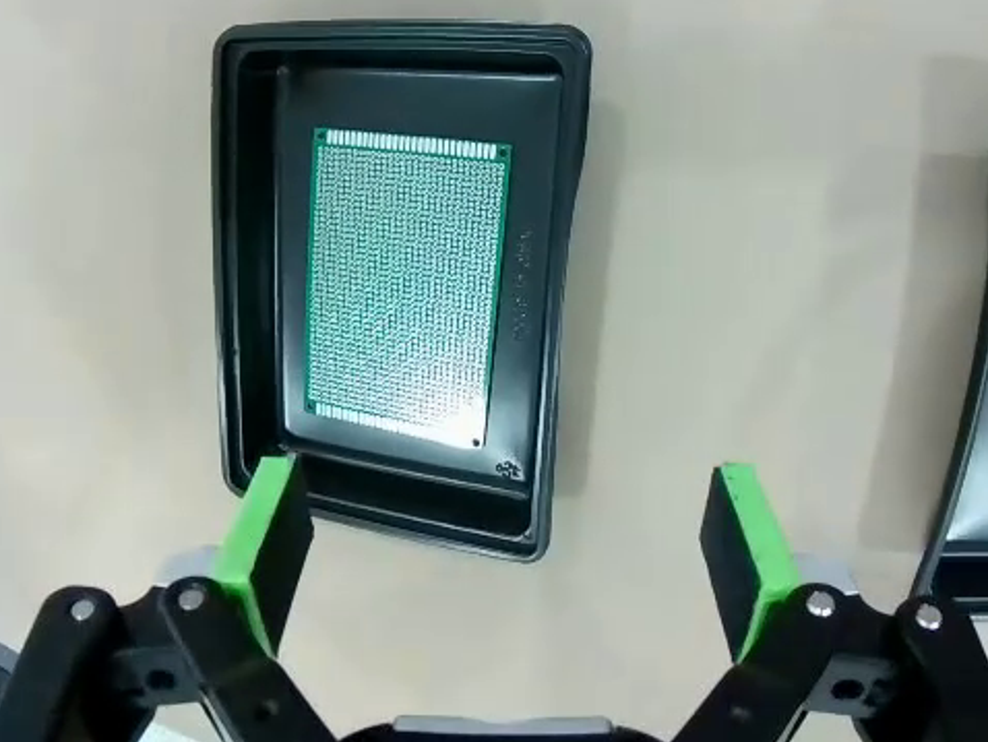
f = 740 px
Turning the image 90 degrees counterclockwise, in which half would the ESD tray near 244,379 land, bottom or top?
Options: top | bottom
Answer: bottom
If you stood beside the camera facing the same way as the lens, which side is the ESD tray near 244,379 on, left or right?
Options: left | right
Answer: left
